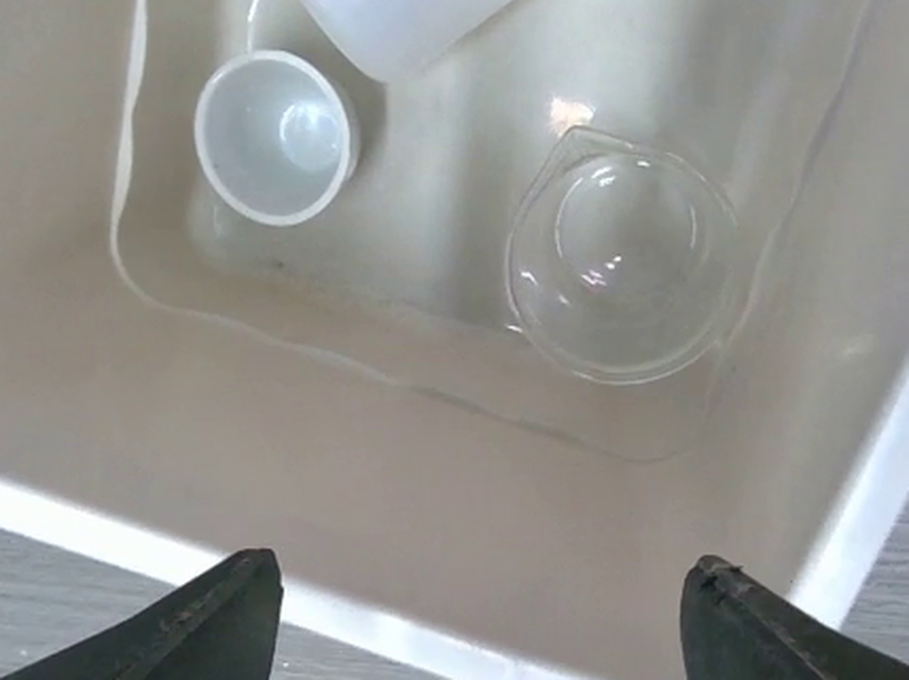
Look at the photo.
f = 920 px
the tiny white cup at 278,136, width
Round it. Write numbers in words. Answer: four centimetres
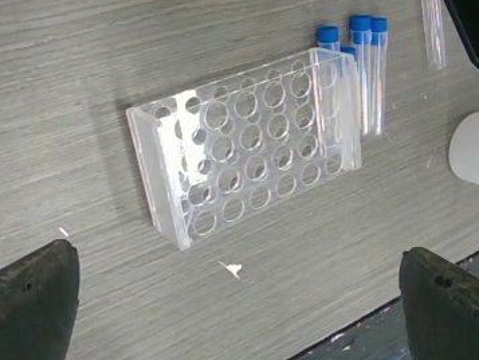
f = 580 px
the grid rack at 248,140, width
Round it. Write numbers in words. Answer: eight centimetres
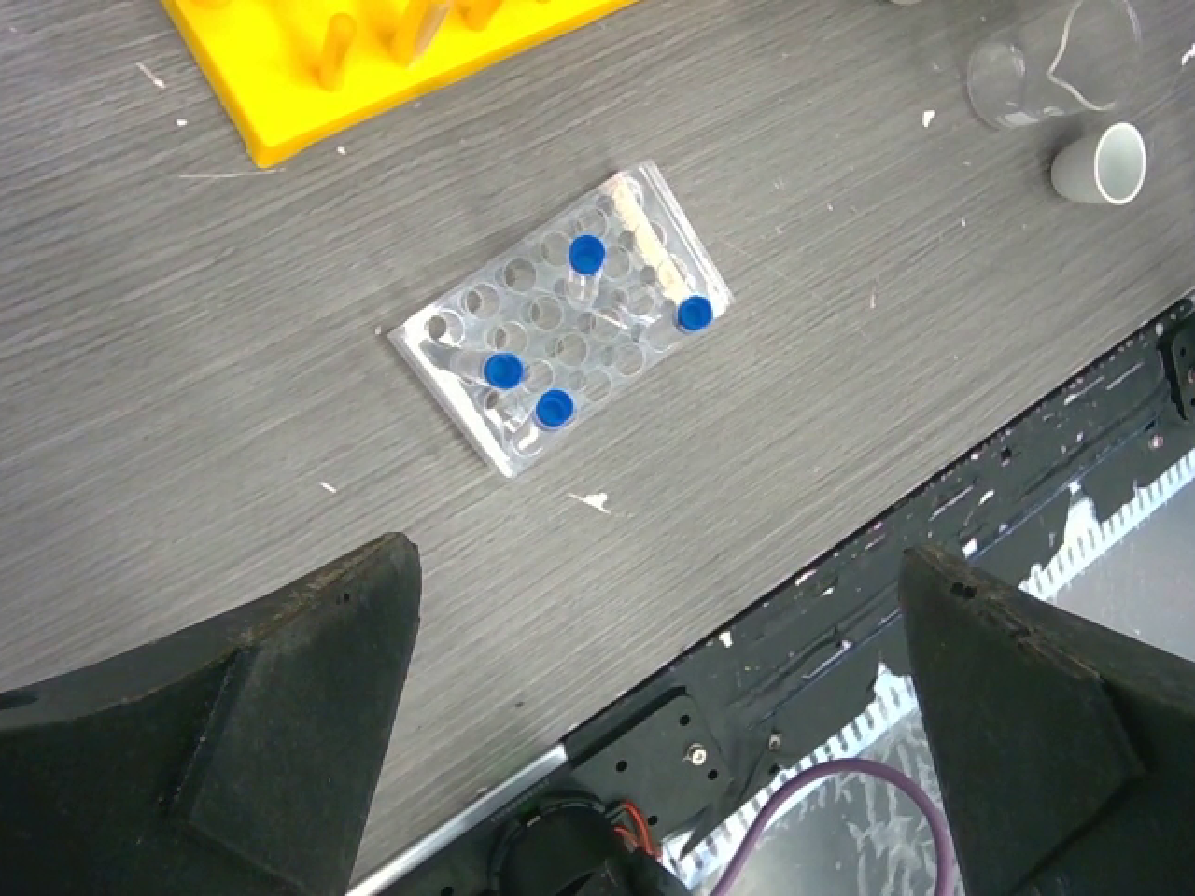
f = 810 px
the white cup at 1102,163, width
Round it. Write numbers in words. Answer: five centimetres
